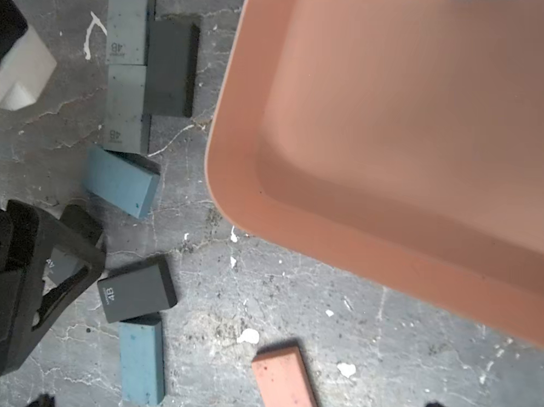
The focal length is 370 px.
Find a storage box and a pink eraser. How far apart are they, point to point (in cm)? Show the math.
Storage box: pixel (389, 166), depth ≈ 17.0 cm
Pink eraser: pixel (288, 395), depth ≈ 18.6 cm
Difference in the image plane ≈ 11.6 cm
Depth difference = 18.6 − 17.0 = 1.6 cm
Distance = √(difference in the image plane² + depth difference²) = √(11.6² + 1.6²) = 11.7 cm
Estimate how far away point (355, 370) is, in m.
0.184
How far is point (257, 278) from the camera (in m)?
0.198
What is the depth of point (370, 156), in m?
0.172
